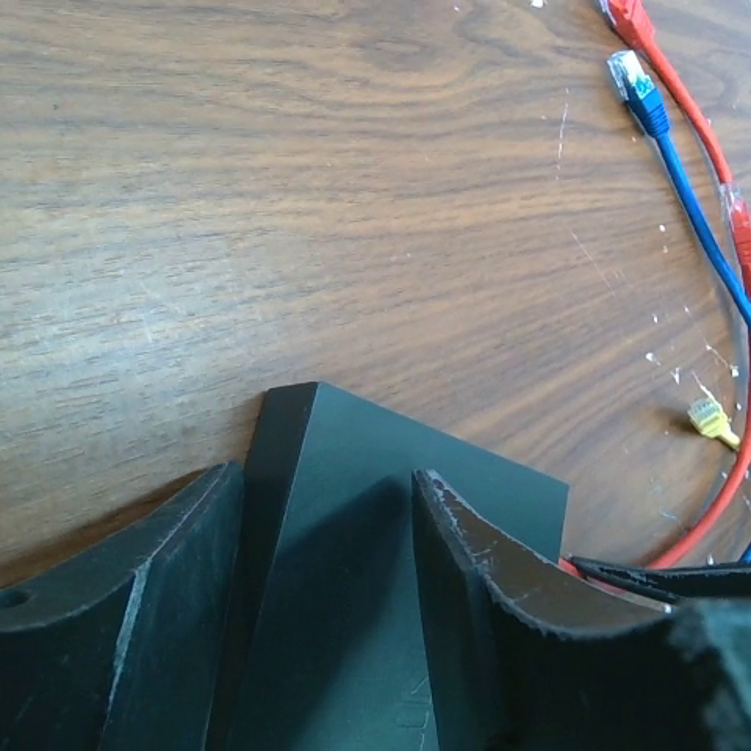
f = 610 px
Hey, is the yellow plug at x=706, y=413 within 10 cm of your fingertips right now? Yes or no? no
